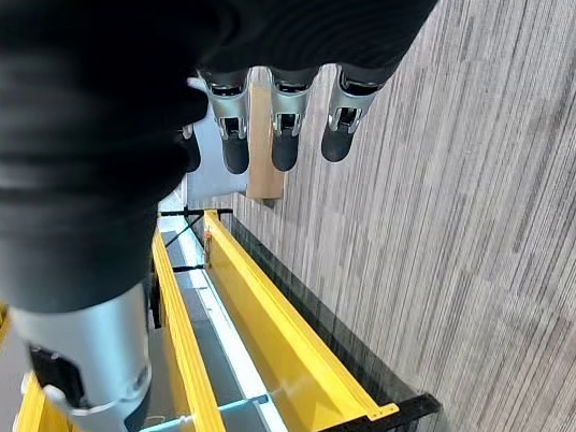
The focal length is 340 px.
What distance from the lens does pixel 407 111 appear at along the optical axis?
0.742 metres

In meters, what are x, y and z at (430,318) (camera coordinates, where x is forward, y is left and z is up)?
(0.742, -0.300, -0.217)

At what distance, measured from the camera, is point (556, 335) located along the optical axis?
547 mm

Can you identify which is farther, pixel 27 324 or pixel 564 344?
pixel 564 344

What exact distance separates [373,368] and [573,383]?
451 mm

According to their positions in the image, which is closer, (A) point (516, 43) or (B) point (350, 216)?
(A) point (516, 43)

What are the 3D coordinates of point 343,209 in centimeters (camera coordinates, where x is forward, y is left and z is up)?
(94.8, -15.2, 1.9)

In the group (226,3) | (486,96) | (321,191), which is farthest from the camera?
(321,191)

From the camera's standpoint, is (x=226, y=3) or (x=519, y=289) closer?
(x=226, y=3)

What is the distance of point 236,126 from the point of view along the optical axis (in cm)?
16.2

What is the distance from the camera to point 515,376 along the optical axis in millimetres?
604

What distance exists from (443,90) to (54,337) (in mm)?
742

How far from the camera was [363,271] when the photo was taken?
0.903 meters

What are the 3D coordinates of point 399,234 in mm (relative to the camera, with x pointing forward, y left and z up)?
(794, -253, -43)

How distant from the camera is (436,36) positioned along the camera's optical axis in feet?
2.193

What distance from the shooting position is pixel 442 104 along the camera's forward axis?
2.209ft

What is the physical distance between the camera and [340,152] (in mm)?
173

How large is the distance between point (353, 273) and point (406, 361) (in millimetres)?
244

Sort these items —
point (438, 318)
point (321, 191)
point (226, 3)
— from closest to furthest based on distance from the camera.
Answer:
1. point (226, 3)
2. point (438, 318)
3. point (321, 191)

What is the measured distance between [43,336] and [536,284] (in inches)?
26.52

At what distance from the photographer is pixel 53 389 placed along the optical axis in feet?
0.214

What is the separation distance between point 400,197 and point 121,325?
0.773 metres

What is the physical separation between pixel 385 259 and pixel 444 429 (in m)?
0.369
